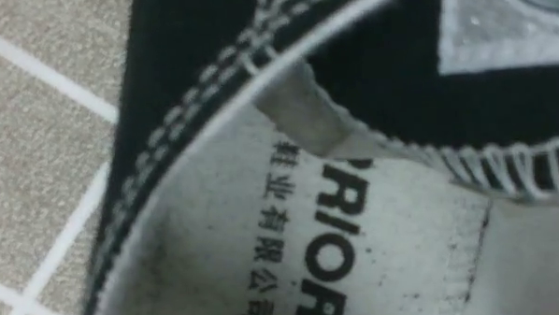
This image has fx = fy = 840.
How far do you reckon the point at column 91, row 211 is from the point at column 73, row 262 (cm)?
Roughly 1 cm.
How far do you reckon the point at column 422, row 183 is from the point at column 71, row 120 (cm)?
Roughly 6 cm.
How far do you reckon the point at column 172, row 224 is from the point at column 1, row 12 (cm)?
Roughly 5 cm.
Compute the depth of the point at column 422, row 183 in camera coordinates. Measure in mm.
Its depth is about 136 mm.
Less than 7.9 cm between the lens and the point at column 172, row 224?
No
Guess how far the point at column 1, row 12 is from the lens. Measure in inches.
Looks like 6 in.
